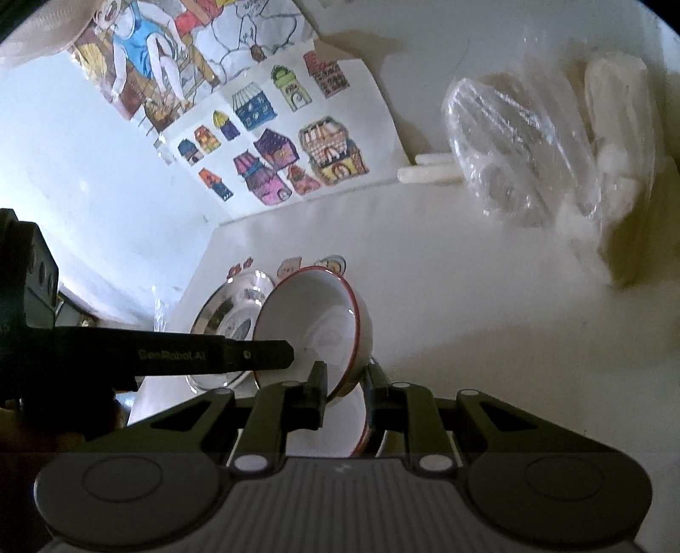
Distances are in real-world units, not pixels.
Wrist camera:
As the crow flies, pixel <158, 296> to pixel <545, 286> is 1382 mm.
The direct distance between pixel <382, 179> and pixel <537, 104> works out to 270 mm.
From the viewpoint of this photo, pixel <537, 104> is 157 mm away.
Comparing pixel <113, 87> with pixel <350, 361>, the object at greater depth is pixel <113, 87>.
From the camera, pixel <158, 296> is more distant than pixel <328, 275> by 1030 mm.
